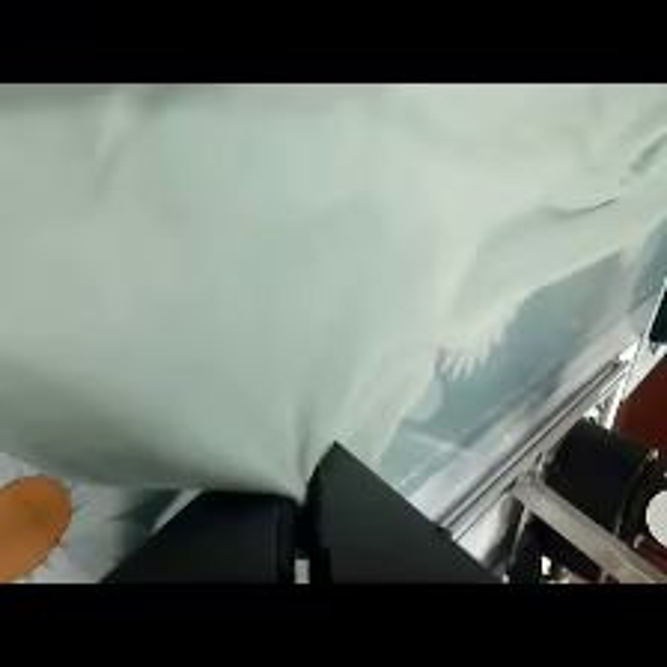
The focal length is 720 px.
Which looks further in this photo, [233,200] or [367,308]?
[367,308]

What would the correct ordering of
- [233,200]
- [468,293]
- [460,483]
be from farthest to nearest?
[460,483] → [468,293] → [233,200]

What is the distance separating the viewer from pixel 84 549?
0.250 metres

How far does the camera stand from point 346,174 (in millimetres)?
283

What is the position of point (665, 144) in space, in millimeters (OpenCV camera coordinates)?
(297, -168, 599)

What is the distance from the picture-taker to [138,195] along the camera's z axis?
0.684 ft

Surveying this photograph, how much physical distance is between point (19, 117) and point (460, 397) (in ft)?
1.163

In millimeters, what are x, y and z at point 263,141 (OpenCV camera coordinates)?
(-16, -68, 240)

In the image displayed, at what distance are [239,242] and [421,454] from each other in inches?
9.88

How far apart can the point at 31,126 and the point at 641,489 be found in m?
0.615

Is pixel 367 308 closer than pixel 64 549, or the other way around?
pixel 64 549

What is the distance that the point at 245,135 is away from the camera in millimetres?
233

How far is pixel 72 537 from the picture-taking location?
0.799ft

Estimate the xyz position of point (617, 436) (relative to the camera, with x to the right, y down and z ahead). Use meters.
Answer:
(0.288, 0.086, 0.672)

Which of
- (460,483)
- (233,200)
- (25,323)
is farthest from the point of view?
(460,483)

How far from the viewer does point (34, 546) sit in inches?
9.11

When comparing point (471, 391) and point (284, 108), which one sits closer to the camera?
point (284, 108)

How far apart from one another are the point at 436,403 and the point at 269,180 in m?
0.235

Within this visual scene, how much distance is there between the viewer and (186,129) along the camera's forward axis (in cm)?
21.3

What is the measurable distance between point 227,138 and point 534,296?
13.34 inches

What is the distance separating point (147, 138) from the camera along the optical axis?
20.3cm

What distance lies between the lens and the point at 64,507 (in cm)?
23.4
